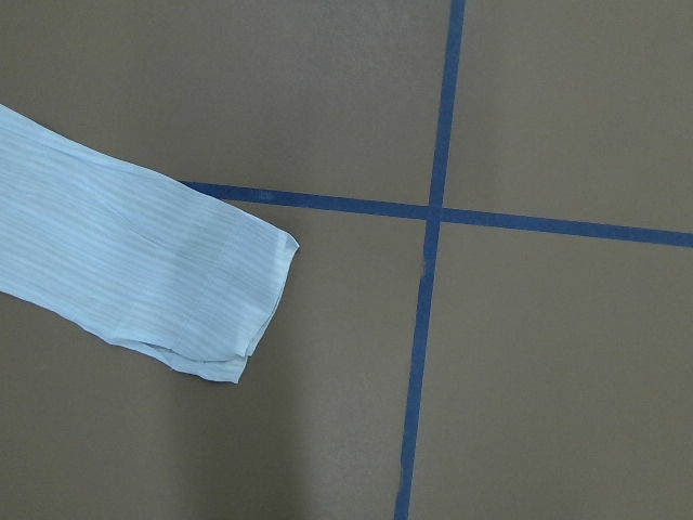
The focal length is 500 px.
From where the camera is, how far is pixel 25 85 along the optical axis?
35.5cm

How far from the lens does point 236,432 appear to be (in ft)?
1.193

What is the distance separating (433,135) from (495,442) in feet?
0.741

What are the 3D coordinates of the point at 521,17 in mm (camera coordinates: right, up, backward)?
(122, 170, -353)

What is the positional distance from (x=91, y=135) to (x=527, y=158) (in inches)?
12.25

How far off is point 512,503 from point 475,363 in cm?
10.7

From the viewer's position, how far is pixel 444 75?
1.160ft

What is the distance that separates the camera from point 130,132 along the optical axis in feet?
1.168

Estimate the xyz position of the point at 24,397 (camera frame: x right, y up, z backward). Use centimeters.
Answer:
(-23.4, -10.0, -36.1)

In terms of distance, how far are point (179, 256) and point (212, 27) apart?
163mm

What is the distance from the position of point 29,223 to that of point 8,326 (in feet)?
0.253

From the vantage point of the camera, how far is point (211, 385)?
14.31 inches

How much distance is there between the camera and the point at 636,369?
0.362m

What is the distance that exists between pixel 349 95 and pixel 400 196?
0.080m

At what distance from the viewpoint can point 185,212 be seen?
1.166 ft

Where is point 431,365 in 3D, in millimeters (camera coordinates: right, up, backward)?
(60, -77, -362)

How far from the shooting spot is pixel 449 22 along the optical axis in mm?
353

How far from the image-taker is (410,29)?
1.159 feet
